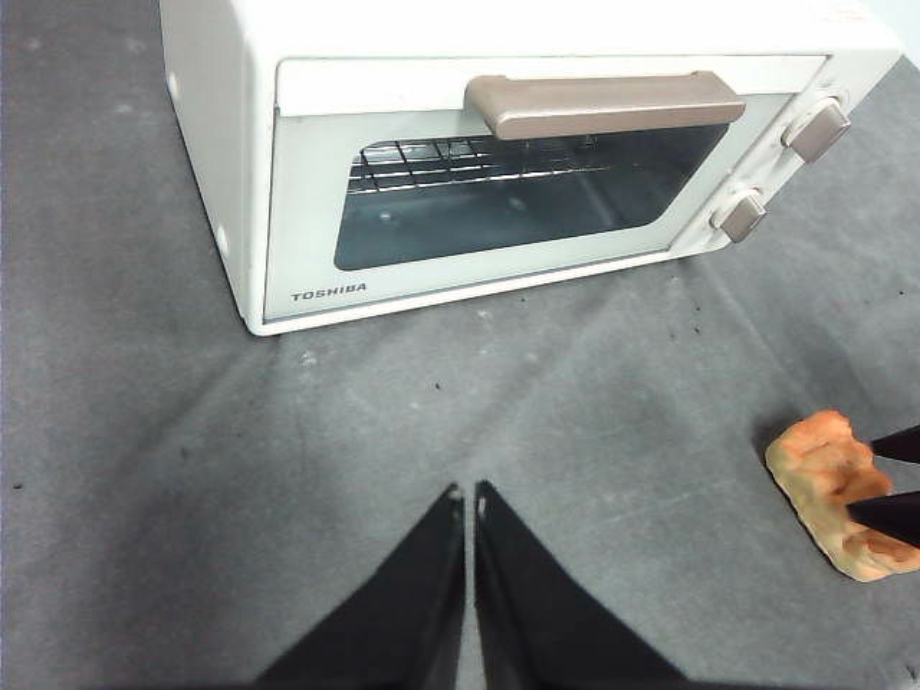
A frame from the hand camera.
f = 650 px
[INFO] gripper-frame in-plane fingertip move to the handle near (522, 108): Right 2.0 centimetres, up 6.9 centimetres.
[INFO] axial distance tip to the handle near (522, 108): 15.2 centimetres.
[INFO] fingertips to the bread near (825, 470): 35.6 centimetres.
